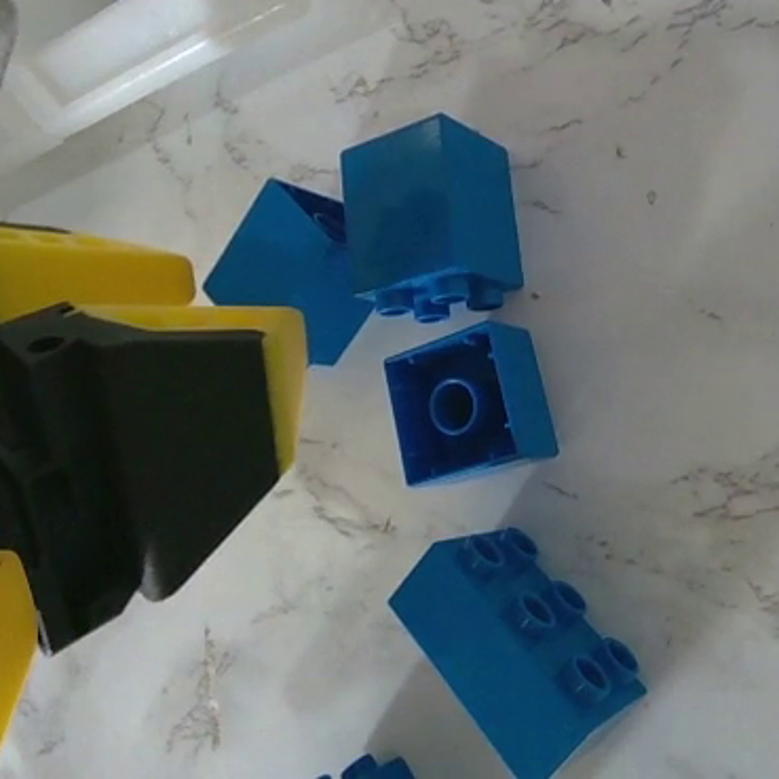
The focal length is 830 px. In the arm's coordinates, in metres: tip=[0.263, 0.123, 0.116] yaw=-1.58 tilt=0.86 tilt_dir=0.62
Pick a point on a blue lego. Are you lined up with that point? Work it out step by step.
Blue lego: pixel (507, 636)
Spot straight below the gripper: (717, 541)
Offset right in the picture ≈ -0.033 m
Offset up in the picture ≈ -0.018 m
Picture right, in the arm's axes = (cos(yaw), sin(yaw)) = (cos(-1.58), sin(-1.58)) = (-0.009, -1.000)
Picture up, in the arm's axes = (-sin(yaw), cos(yaw)) = (1.000, -0.009)
Move = offset right × picture right + offset up × picture up = -0.033 × (-0.009, -1.000) + (-0.018) × (1.000, -0.009) = (-0.018, 0.033) m
New position = tip + move = (0.263, 0.123) + (-0.018, 0.033) = (0.245, 0.156) m
Length of the move = √((-0.018)² + 0.033²) = 0.038 m
Lined up (within 0.02 m)? 0.038 ≥ 0.02, so no
